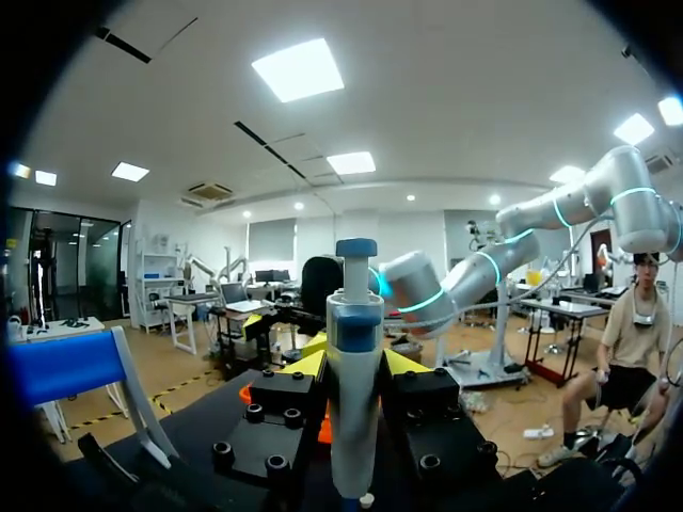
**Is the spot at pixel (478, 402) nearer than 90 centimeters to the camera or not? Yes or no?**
No

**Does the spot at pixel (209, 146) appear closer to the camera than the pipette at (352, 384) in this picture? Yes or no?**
No

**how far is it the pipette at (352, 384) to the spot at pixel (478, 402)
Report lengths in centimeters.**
187.8 centimeters

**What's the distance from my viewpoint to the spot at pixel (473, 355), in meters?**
2.095 meters

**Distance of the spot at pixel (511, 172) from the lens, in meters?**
2.701 meters

